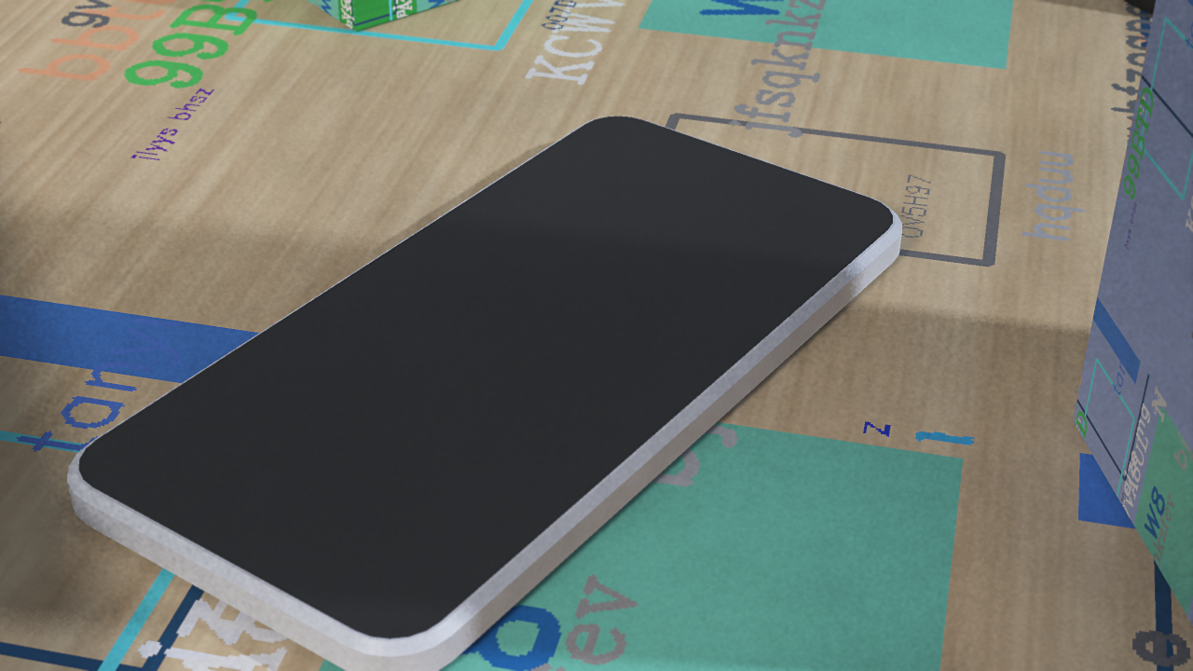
Which object has the greater depth, the surface at [509, 174] or the surface at [28, 570]? Answer in JSON.
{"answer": "surface at [509, 174]"}

At what distance from the camera does the phone located at [482, 391] appear? (in cm) Answer in JSON.
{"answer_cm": 31.4}

So how far away from us is the surface at [383, 611] in this picture? (in cm) Answer in JSON.
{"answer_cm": 26.9}

Along the viewing direction, how far away is the surface at [569, 460]? (in cm) Answer in JSON.
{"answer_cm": 29.9}

What's the distance to the surface at [474, 279] from the camera position? (in cm) Answer in JSON.
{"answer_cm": 34.3}

What depth would a depth sensor at the camera report for the surface at [349, 526]? (in cm) Answer in JSON.
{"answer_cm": 28.5}

Where along the depth axis is the surface at [82, 98], counting from the camera? (in cm) Answer in JSON.
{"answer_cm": 41.7}

How far is it from the phone located at [482, 391] over to the surface at [383, 611]? (in cm) Answer in JSON.
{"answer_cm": 5.5}

